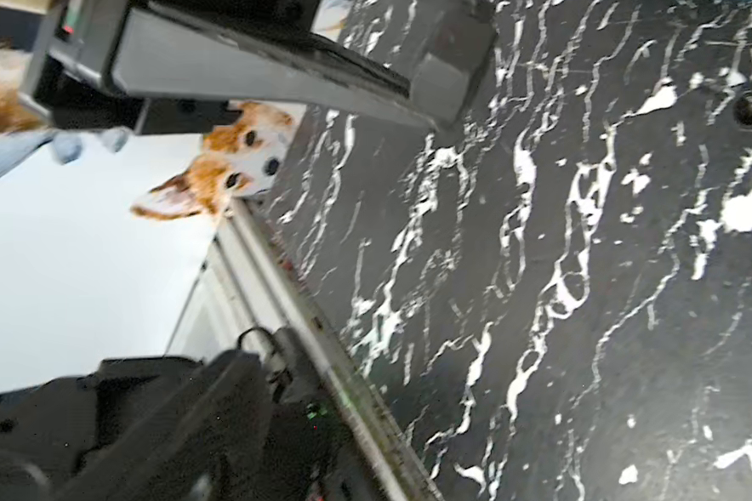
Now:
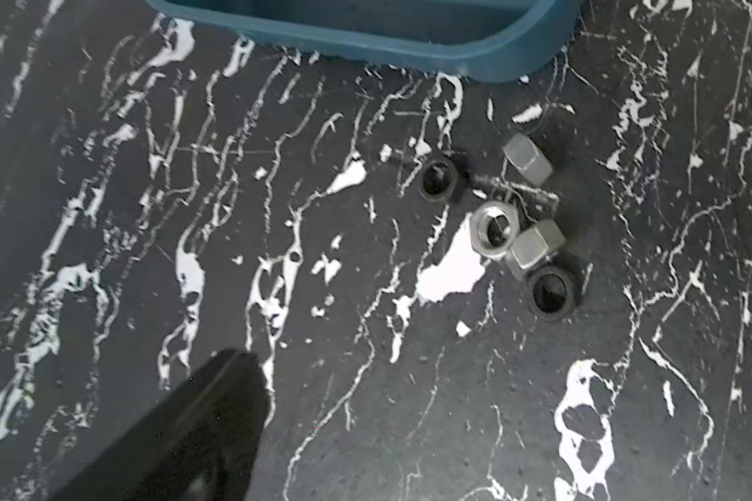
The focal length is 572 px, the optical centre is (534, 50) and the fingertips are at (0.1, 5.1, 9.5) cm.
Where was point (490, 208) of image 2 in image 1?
out of view
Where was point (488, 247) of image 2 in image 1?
out of view
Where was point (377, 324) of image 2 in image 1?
[681, 241]
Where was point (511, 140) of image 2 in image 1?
out of view
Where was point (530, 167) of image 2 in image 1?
out of view
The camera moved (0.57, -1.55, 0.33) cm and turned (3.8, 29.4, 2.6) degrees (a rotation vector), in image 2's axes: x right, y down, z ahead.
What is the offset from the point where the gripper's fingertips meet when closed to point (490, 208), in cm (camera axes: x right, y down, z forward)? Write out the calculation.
Match in image 1: out of view, so can't triangulate
Estimated depth ≈ 25.9 cm
Right of the camera ≈ -2.0 cm
Down from the camera ≈ 6.7 cm
Offset = (right, down, depth) - fingertips = (-2.0, 6.7, 25.9) - (0.1, 5.1, 9.5) = (-2.1, 1.6, 16.4) cm
Would the fingertips close on that exact spot? no
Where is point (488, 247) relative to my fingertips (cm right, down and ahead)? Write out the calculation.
Match in image 1: out of view, so can't triangulate
Estimated depth ≈ 25.6 cm
Right of the camera ≈ -2.0 cm
Down from the camera ≈ 8.2 cm
Offset = (right, down, depth) - fingertips = (-2.0, 8.2, 25.6) - (0.1, 5.1, 9.5) = (-2.1, 3.1, 16.1) cm
Would the fingertips close on that exact spot? no
